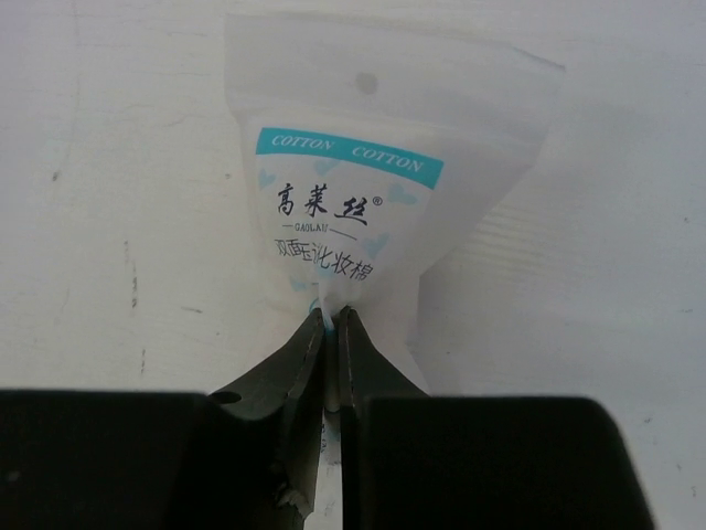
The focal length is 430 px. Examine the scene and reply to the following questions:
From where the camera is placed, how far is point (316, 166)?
139 millimetres

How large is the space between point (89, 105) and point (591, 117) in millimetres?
222

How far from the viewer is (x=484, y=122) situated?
14.7 centimetres

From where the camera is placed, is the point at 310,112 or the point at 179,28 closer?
the point at 310,112

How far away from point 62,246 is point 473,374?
0.207 m

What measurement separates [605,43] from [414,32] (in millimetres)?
72

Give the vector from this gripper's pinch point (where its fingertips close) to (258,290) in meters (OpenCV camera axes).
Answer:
(-0.037, -0.008, 0.048)

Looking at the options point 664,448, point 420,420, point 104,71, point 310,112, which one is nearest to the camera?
point 420,420

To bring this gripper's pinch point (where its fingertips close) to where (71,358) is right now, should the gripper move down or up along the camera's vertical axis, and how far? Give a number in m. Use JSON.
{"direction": "down", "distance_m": 0.028}

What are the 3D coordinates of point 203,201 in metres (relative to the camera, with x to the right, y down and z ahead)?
(-0.069, -0.032, 0.198)

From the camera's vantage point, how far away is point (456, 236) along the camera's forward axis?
0.540 ft

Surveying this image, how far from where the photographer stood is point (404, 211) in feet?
0.456

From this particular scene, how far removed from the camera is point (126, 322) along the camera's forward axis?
8.34 inches

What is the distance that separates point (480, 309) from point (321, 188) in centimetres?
8.7

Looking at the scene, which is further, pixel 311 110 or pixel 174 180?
pixel 174 180

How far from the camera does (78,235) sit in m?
0.212

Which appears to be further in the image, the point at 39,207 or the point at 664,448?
the point at 39,207

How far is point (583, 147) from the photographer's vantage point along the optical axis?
16.7 cm

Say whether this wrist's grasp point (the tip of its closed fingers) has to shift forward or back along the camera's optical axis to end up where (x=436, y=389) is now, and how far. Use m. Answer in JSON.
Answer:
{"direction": "forward", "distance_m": 0.038}

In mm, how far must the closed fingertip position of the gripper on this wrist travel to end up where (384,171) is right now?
52

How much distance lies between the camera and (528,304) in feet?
0.579

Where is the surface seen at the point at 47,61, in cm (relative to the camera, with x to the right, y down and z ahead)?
(-14.7, -10.1, 20.5)

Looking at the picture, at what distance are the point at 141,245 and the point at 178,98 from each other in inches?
2.77

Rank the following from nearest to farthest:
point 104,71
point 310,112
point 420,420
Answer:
point 420,420, point 310,112, point 104,71

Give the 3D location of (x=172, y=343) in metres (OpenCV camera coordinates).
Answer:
(-0.088, 0.035, 0.208)

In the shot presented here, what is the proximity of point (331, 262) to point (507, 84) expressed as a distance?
0.091 m

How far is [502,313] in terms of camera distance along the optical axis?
17.9 cm
